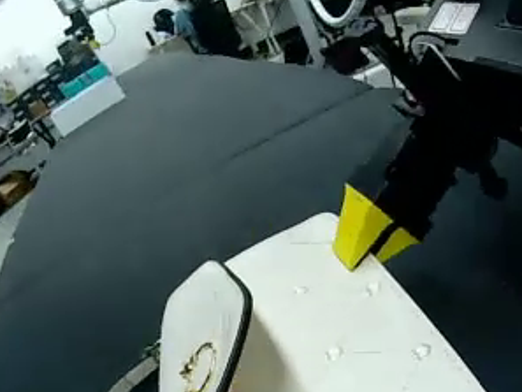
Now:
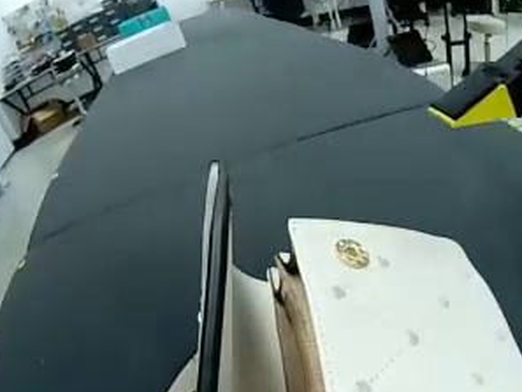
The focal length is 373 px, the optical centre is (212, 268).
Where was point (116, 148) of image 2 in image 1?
[66, 204]
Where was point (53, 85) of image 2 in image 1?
[12, 156]
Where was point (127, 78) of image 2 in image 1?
[74, 136]
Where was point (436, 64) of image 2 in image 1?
[373, 65]
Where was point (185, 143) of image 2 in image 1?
[125, 186]
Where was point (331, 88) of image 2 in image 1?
[257, 106]
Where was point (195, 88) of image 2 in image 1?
[135, 134]
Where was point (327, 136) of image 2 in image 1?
[253, 150]
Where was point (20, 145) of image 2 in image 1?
out of view
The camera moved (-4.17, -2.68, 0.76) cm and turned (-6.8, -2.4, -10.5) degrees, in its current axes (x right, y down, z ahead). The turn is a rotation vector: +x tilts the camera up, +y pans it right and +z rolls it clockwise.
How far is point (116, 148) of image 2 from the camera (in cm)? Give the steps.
In image 1: (66, 204)
Lens distortion: too large to triangulate
Depth by eye ≈ 65.5 cm
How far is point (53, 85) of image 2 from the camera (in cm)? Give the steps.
In image 1: (12, 156)
Lens distortion: too large to triangulate
Depth by eye ≈ 454.3 cm
